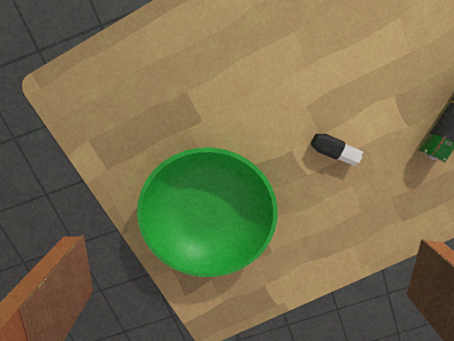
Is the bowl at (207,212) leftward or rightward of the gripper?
Left.

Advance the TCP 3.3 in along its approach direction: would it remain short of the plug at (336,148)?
Yes.

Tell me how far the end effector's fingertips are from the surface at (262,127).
5.2 in.

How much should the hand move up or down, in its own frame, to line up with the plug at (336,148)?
0.3 in up.

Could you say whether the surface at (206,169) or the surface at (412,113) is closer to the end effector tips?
The surface at (206,169).

